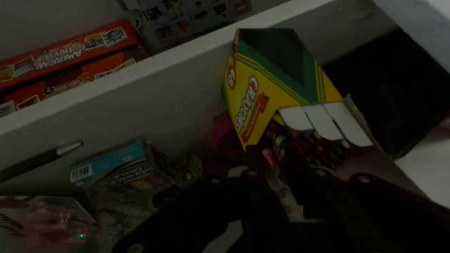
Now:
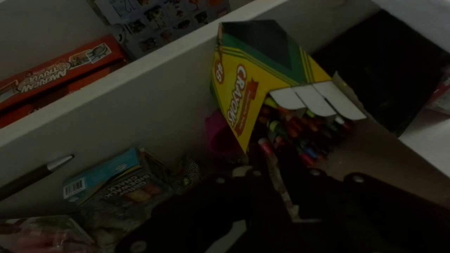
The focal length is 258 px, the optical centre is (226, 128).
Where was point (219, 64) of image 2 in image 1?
[232, 69]
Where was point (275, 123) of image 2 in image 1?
[281, 138]
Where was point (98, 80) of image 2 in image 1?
[112, 74]
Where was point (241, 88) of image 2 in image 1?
[251, 99]
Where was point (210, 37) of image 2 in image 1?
[226, 42]
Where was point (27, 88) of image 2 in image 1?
[42, 65]
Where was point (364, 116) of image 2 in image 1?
[370, 142]
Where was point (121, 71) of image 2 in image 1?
[135, 67]
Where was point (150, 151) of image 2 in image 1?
[156, 144]
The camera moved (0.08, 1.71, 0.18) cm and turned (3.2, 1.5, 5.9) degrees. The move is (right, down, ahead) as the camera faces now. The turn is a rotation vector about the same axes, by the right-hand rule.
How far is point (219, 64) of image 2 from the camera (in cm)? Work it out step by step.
In image 1: (232, 69)
Lens distortion: small
Corrected for the turn = (232, 69) rotated by (-3.2, -1.5, -5.9) degrees = (220, 84)
Shift in y = 84 − 64 = 20 px
Pixels from centre = 84 − 128 = -44 px
Depth = (focal length × move down − pixels from centre × move ahead) ÷ shift = (258 × 1.71 − (-44) × 0.18) ÷ 20 = (441.18 − (-7.92)) ÷ 20 = 449.1 ÷ 20 = 22.5 cm
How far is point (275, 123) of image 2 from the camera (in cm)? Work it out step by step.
In image 1: (281, 138)
Lens distortion: small
Corrected for the turn = (281, 138) rotated by (-3.2, -1.5, -5.9) degrees = (276, 147)
Shift in y = 147 − 123 = 24 px
Pixels from centre = 147 − 128 = 19 px
Depth = (focal length × move down − pixels from centre × move ahead) ÷ shift = (258 × 1.71 − 19 × 0.18) ÷ 24 = (441.18 − 3.42) ÷ 24 = 437.76 ÷ 24 = 18.2 cm
